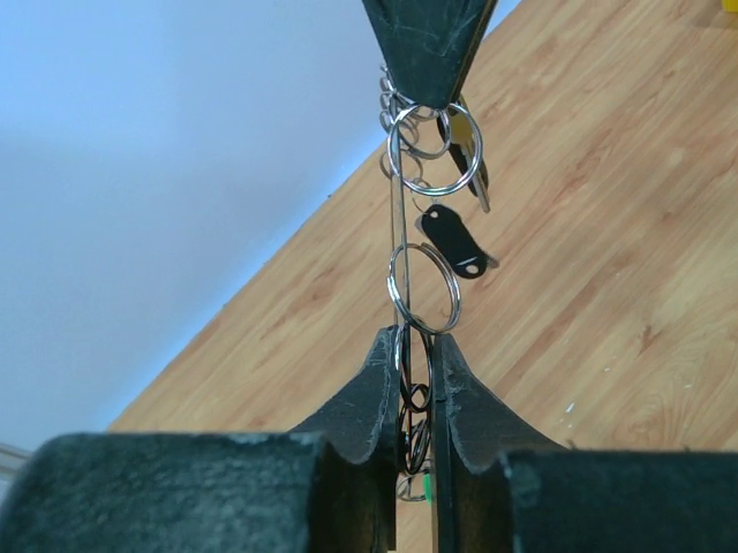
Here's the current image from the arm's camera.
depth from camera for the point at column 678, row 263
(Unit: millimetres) 350 mm or so.
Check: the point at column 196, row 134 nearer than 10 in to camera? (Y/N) N.
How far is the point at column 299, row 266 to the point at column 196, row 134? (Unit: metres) Best guess: 0.211 m.
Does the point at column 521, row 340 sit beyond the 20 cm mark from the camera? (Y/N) Y.
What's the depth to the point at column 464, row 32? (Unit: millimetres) The depth is 98 mm.
